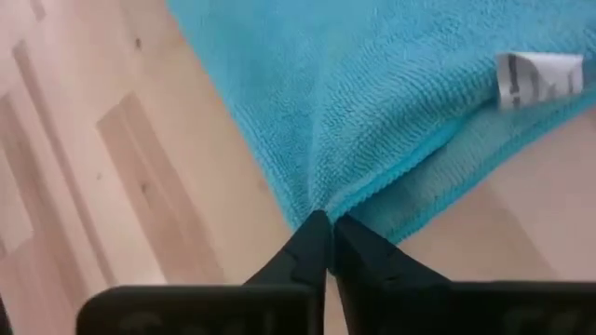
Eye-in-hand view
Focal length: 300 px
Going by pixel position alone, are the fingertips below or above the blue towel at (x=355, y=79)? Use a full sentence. In the frame, the fingertips are below the blue towel at (x=355, y=79).
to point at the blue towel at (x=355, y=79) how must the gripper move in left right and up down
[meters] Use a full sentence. You point straight at the blue towel after moving 0.014 m right and 0.046 m up.
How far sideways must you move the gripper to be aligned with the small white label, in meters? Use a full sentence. The horizontal offset in the image from the tool tip to the small white label is 0.075 m right.
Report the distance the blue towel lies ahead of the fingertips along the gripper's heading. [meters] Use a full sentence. The fingertips would come level with the blue towel after a forward move of 0.042 m.
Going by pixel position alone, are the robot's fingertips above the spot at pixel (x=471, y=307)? Yes.
